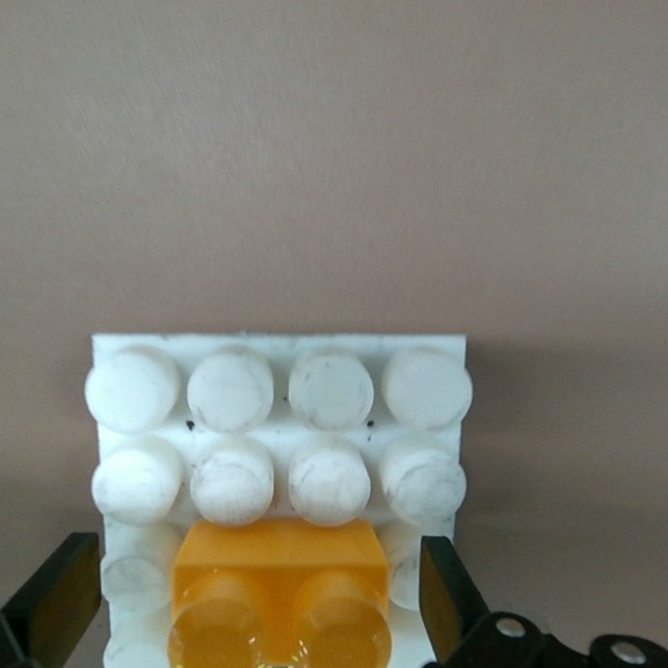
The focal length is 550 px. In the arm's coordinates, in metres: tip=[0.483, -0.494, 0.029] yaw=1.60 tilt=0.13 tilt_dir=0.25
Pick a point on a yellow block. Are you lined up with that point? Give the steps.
Yellow block: pixel (281, 597)
Where the gripper would land: (262, 548)
Gap right in the picture ≈ 0.006 m
Gap up in the picture ≈ -0.009 m
Picture right, in the arm's axes = (cos(yaw), sin(yaw)) = (cos(1.60), sin(1.60)) = (-0.029, 1.000)
Picture up, in the arm's axes = (-sin(yaw), cos(yaw)) = (-1.000, -0.029)
Move = gap right × picture right + gap up × picture up = 0.006 × (-0.029, 1.000) + (-0.009) × (-1.000, -0.029) = (0.009, 0.006) m
Goal = tip + move = (0.483, -0.494) + (0.009, 0.006) = (0.492, -0.488) m
Length of the move = √(0.009² + 0.006²) = 0.011 m
Lined up (within 0.02 m)? 0.011 < 0.02, so yes
